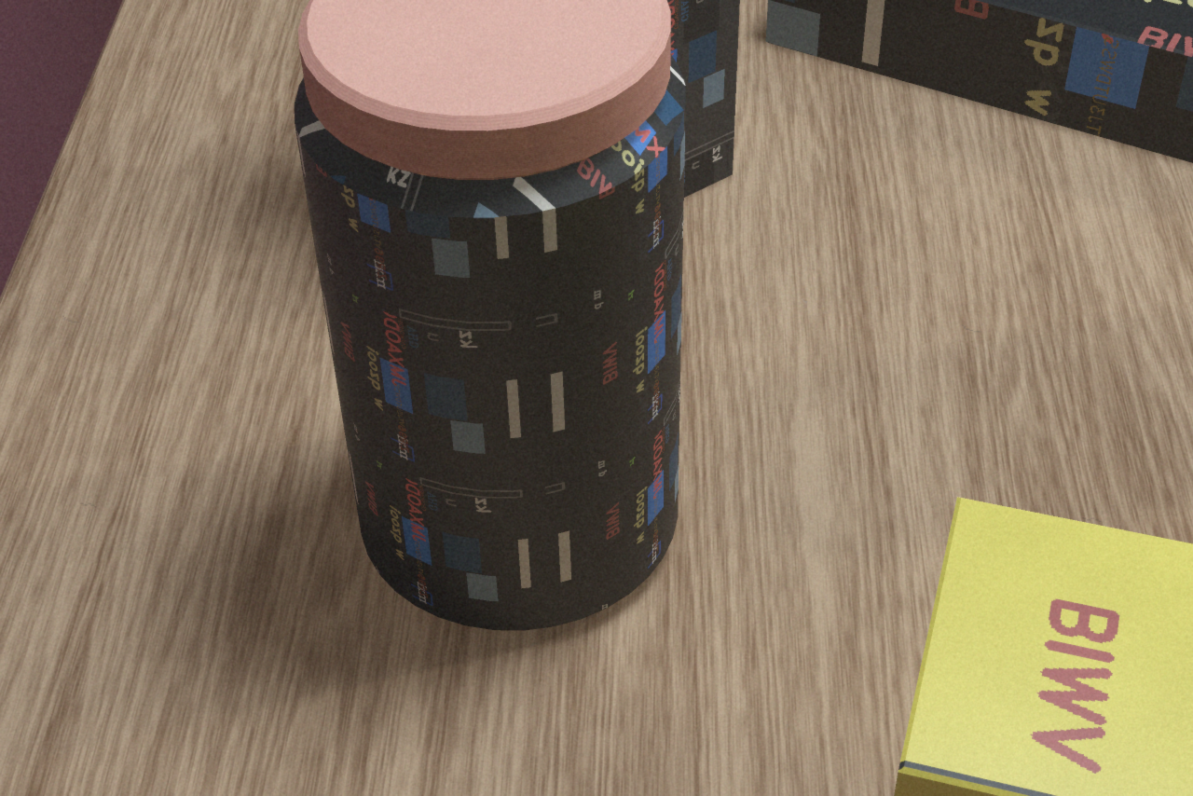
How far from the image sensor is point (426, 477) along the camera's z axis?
1.334 ft

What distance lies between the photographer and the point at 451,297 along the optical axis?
36.6 centimetres

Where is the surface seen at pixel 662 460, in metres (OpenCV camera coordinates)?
(0.015, 0.015, 0.428)

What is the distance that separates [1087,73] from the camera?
57.3 centimetres

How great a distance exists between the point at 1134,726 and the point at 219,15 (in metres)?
0.453

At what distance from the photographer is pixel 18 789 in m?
0.416

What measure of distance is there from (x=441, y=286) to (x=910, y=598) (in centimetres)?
15.6

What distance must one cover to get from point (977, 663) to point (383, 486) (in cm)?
15.8

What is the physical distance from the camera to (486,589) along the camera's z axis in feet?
1.405

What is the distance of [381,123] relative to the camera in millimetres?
345

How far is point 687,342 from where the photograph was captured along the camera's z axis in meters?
0.520

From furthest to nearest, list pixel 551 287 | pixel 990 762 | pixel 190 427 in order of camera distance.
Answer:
1. pixel 190 427
2. pixel 551 287
3. pixel 990 762

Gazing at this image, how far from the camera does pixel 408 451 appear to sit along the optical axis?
40.4 centimetres

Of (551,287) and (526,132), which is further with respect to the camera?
(551,287)

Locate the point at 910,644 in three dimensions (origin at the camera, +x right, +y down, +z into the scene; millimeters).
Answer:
(76, 60, 441)

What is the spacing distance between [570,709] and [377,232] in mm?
131

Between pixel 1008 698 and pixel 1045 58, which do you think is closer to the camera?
pixel 1008 698
